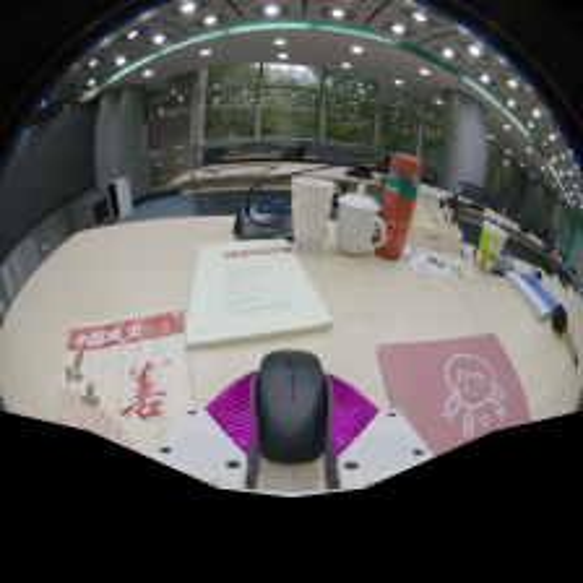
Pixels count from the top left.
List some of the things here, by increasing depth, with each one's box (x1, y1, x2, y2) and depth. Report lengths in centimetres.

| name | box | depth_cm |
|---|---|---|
| white paper booklet | [187, 239, 333, 346] | 32.9 |
| red thermos bottle | [375, 154, 422, 260] | 36.4 |
| white ceramic mug | [336, 195, 385, 255] | 39.3 |
| white paper cup | [292, 208, 328, 255] | 41.4 |
| colorful sticker sheet | [403, 245, 476, 281] | 45.9 |
| black desktop microphone base | [234, 200, 294, 239] | 50.0 |
| beige tissue box | [406, 203, 463, 252] | 52.4 |

